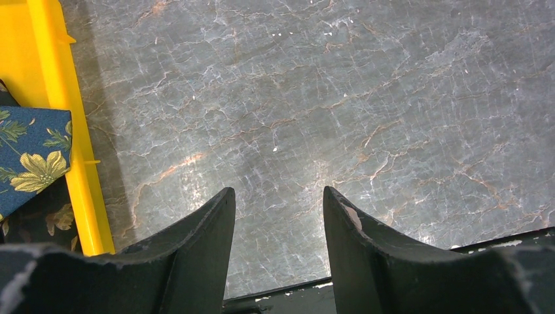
[request] What side-to-side motion aligns the claw with the yellow bin at pixel (x=80, y=167)?
[reply] 17.0 cm to the left
[request] Depth reading at the yellow bin at pixel (x=80, y=167)?
[reply] Approximately 24.0 cm
